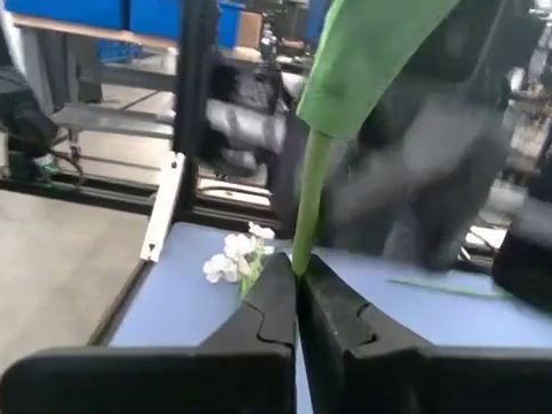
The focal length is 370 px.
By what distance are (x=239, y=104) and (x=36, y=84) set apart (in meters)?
2.214

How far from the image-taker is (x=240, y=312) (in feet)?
0.228

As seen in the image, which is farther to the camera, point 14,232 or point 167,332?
point 14,232

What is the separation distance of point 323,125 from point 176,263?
0.398 meters

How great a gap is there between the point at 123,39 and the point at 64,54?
874mm

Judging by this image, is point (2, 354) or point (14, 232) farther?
point (14, 232)

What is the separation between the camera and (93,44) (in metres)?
2.443

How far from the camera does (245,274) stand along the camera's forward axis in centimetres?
41.6

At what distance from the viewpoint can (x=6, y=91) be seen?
0.444 m

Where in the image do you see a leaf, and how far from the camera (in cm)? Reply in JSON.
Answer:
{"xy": [372, 63], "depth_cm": 7.5}

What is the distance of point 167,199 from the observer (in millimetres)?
480

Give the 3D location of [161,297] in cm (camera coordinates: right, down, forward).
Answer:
(-12.2, 9.6, 39.1)

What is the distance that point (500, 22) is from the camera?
0.136 m

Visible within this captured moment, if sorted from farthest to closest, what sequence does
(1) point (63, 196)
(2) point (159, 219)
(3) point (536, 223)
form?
(1) point (63, 196)
(2) point (159, 219)
(3) point (536, 223)

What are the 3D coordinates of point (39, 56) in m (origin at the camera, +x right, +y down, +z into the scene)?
(-1.202, -0.762, 1.830)

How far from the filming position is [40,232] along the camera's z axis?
177.2cm

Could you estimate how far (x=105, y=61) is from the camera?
2.619m

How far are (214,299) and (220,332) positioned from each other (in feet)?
1.171
